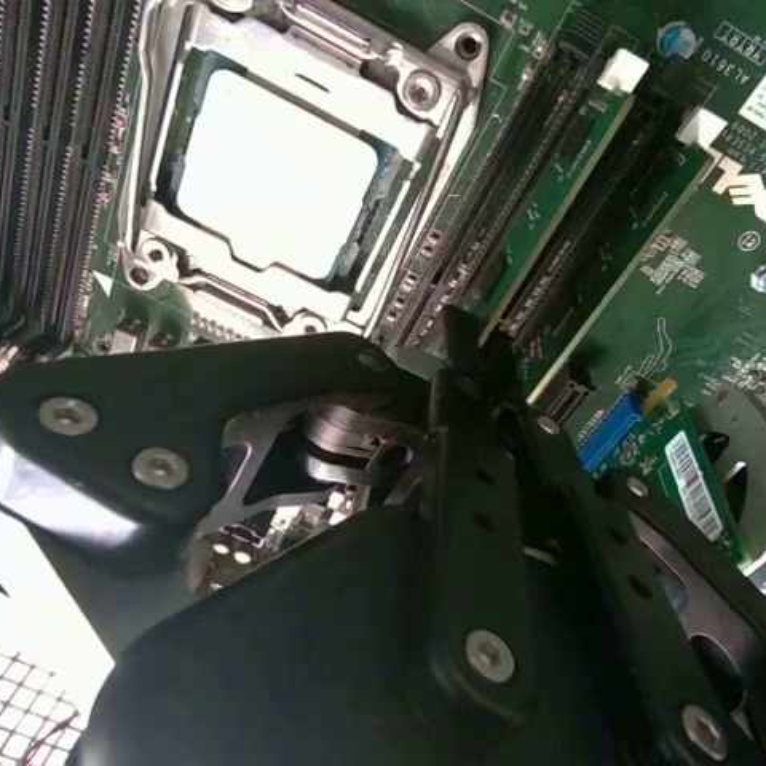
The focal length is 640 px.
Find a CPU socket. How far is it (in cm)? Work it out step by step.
Pixel: (297, 160)
Opposite edges: (133, 154), (446, 186)
Apparent span = √((446 − 133)² + (186 − 154)²) = 315 px
Real span ≈ 8.0 cm
Depth = focal length × real span / apparent span = 640 × 8.0 / 315 = 16.3 cm
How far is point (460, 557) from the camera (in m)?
0.077
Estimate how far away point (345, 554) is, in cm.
7.9
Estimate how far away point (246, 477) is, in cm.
10.0
